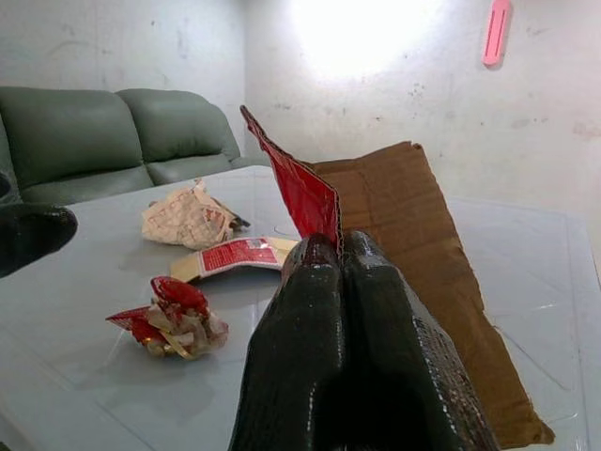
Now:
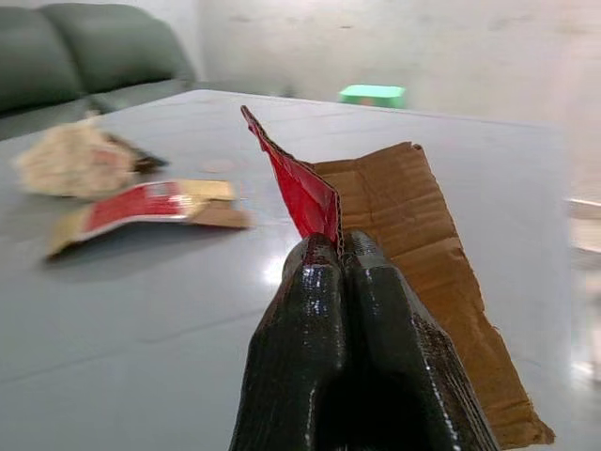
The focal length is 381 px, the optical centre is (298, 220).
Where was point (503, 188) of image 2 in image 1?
[539, 262]
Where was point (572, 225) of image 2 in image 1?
out of view
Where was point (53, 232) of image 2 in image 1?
[171, 271]
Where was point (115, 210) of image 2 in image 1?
[226, 256]
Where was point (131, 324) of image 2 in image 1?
hidden
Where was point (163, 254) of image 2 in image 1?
[264, 293]
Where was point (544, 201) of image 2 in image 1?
[577, 275]
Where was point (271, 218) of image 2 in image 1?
hidden
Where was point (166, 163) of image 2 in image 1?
[249, 224]
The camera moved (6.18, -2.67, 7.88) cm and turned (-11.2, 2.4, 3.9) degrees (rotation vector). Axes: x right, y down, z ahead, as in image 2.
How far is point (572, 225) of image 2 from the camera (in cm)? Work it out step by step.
Same point in image 1: out of view, so can't triangulate
Estimated depth ≈ 34.9 cm
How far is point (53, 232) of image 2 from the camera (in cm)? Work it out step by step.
Same point in image 1: (171, 271)
Lens distortion: small
With the camera's turn undone = (171, 271) rotated by (11.2, -2.4, -3.9) degrees = (156, 206)
Parallax in x = 156 − 53 = 103 px
Pixels from centre = 156 − 298 = -142 px
Depth = (focal length × move right − pixels from centre × move ahead) ÷ parallax = (381 × 6.18 − (-142) × 7.88) ÷ 103 = (2354.58 − (-1118.96)) ÷ 103 = 3473.54 ÷ 103 = 33.7 cm
